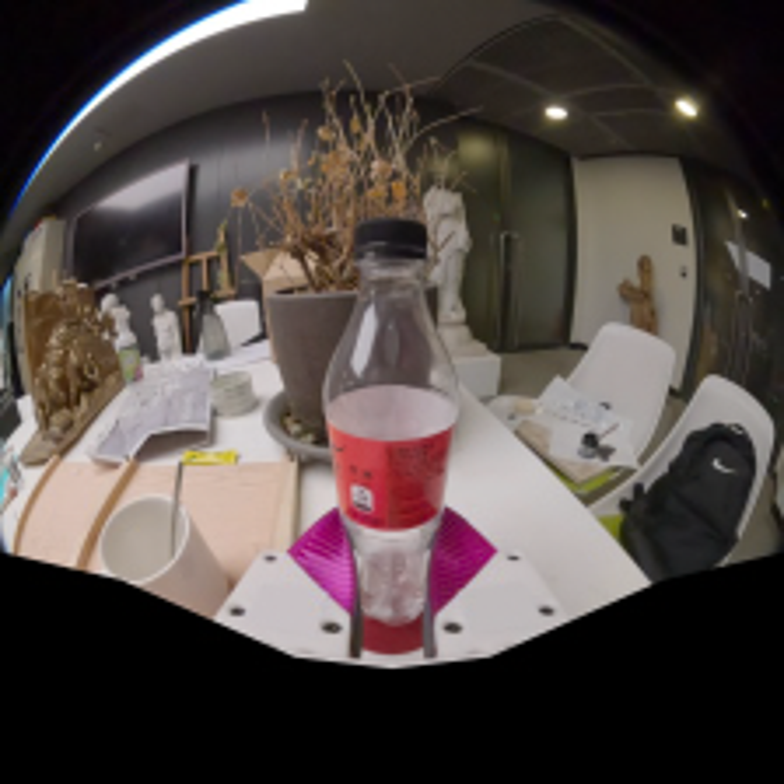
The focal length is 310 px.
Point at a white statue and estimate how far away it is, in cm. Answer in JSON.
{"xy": [166, 323], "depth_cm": 167.8}
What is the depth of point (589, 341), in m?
3.112
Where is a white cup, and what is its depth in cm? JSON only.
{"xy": [197, 575], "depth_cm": 13.5}
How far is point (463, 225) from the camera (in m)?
1.890
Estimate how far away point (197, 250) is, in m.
1.822
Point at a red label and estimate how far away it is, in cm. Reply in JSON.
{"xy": [386, 484], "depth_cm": 9.8}
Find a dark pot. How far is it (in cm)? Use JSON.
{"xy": [306, 330], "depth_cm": 30.4}
